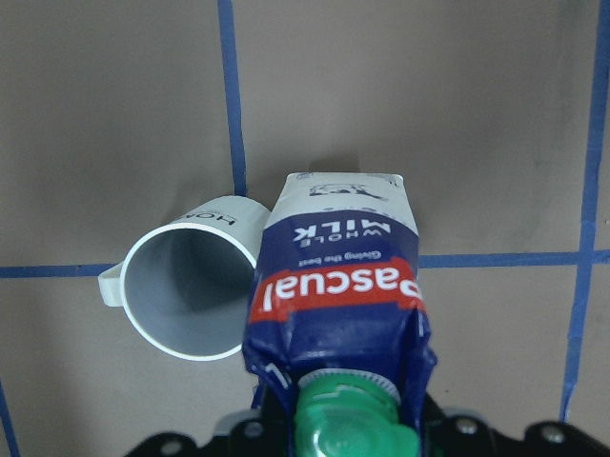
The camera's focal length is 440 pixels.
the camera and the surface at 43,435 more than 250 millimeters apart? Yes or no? Yes
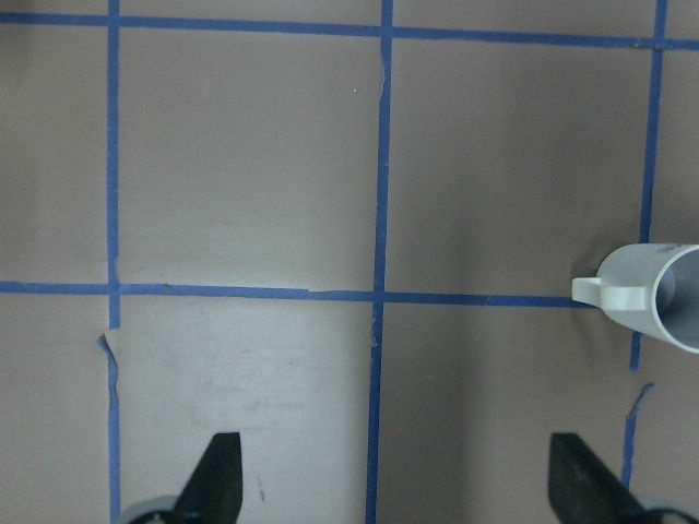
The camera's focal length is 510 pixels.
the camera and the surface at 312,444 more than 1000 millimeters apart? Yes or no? No
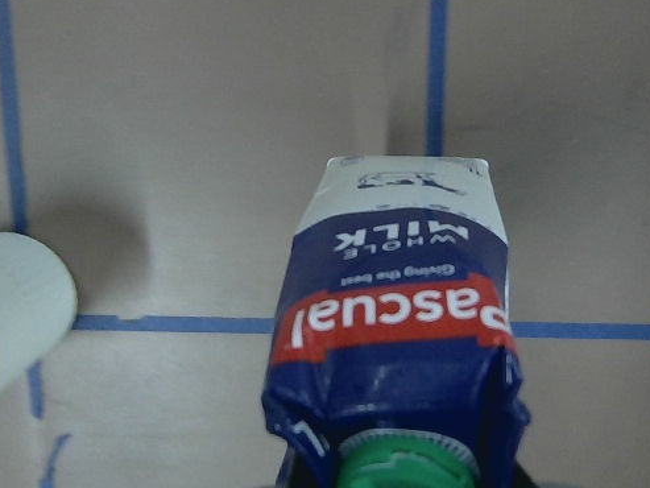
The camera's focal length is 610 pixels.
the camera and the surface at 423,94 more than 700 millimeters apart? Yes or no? No
